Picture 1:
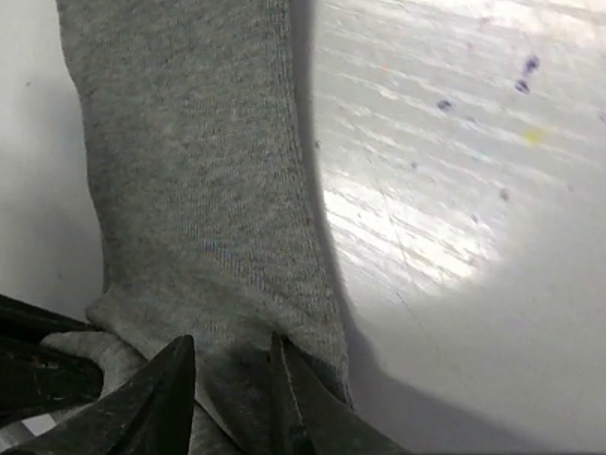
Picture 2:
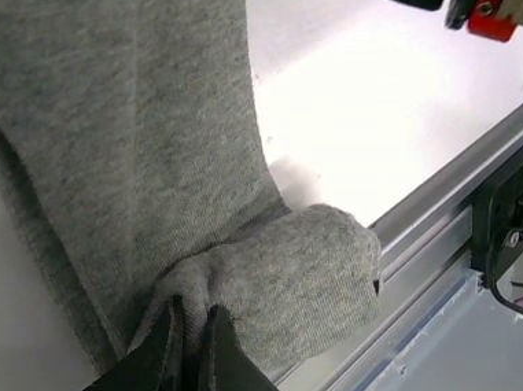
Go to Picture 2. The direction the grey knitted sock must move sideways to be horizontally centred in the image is right.
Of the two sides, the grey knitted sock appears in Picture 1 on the left.
